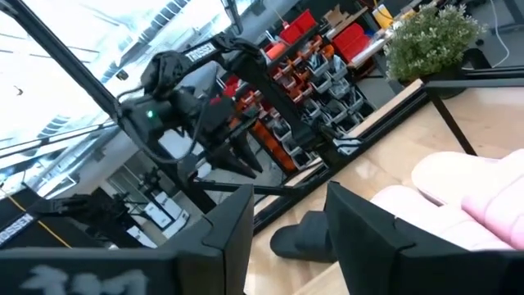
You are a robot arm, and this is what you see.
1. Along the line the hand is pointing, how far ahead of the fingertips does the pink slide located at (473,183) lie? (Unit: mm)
approx. 147 millimeters
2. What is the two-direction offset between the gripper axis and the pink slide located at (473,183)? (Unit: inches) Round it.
8 inches right / 3 inches down
